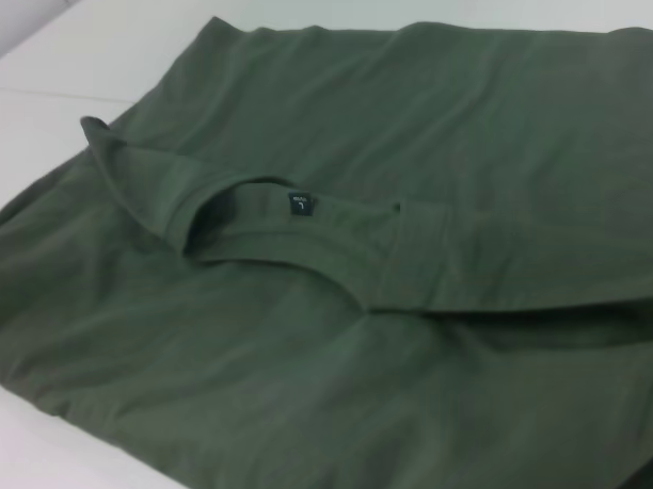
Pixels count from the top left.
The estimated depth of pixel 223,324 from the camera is 37.3 cm.
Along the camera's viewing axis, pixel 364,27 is 61.3 cm out.
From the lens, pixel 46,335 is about 40.7 cm away.
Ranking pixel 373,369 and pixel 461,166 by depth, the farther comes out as pixel 461,166.
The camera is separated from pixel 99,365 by 37.7 cm.
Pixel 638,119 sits 40.1 cm from the camera.
